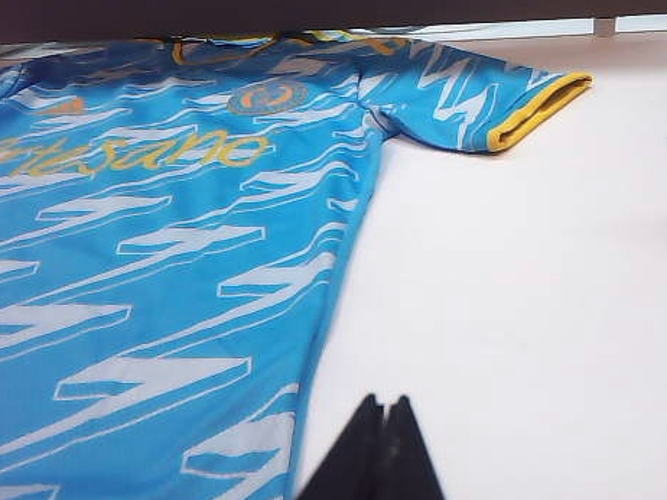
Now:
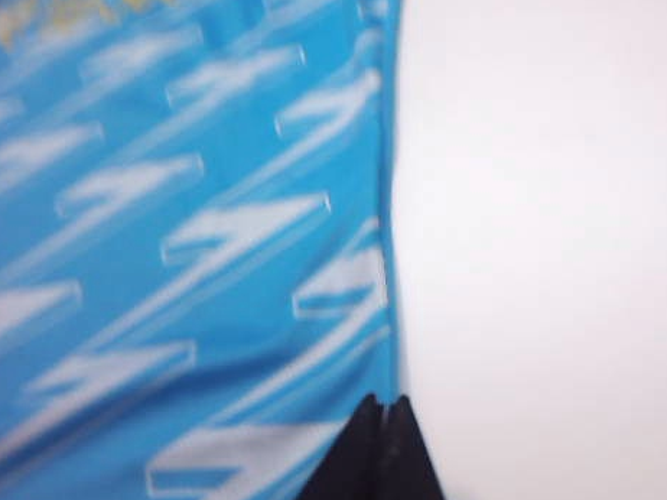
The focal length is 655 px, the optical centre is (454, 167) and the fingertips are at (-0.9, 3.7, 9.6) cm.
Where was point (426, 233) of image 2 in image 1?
[344, 407]
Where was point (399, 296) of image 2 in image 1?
[299, 466]
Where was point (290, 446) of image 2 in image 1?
out of view
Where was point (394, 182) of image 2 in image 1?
[323, 356]
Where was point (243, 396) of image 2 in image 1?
out of view
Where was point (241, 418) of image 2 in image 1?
out of view
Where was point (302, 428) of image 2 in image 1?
out of view
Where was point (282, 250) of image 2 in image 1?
[185, 403]
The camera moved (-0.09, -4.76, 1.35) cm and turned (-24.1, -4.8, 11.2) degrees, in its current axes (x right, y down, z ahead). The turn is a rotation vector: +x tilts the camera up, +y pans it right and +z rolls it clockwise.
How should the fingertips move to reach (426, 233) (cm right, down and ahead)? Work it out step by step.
Match in image 1: (344, 407)
Lens distortion: small
With the camera's turn undone = (344, 407) rotated by (24.1, 4.8, -11.2) degrees = (424, 132)
Shift in y = 132 - 233 = -101 px
Pixels from centre = 132 - 167 = -35 px
Depth = (focal length * move down - pixels from centre * move ahead) / shift = (655 * (-4.76) - (-35) * 1.35) / (-101) = (-3117.8 - (-47.25)) / (-101) = -3070.55 / (-101) = 30.4 cm
Right of the camera = (x - centre x) * depth / focal length = (426 - 454) * 30.4 / 655 = -1.3 cm
Down from the camera = (y - centre y) * depth / focal length = (233 - 167) * 30.4 / 655 = 3.1 cm
Offset = (right, down, depth) - fingertips = (-1.3, 3.1, 30.4) - (-0.9, 3.7, 9.6) = (-0.4, -0.6, 20.8) cm
Is that point where the fingertips would close? no
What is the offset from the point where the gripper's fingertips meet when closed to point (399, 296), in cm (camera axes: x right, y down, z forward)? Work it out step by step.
Match in image 1: (299, 466)
Lens distortion: small
With the camera's turn undone = (299, 466) rotated by (24.1, 4.8, -11.2) degrees = (397, 188)
Shift in y = 188 - 296 = -108 px
Pixels from centre = 188 - 167 = 21 px
Depth = (focal length * move down - pixels from centre * move ahead) / shift = (655 * (-4.76) - 21 * 1.35) / (-108) = (-3117.8 - 28.35) / (-108) = -3146.15 / (-108) = 29.1 cm
Right of the camera = (x - centre x) * depth / focal length = (399 - 454) * 29.1 / 655 = -2.4 cm
Down from the camera = (y - centre y) * depth / focal length = (296 - 167) * 29.1 / 655 = 5.7 cm
Offset = (right, down, depth) - fingertips = (-2.4, 5.7, 29.1) - (-0.9, 3.7, 9.6) = (-1.5, 2.0, 19.5) cm
Is that point where the fingertips would close? no
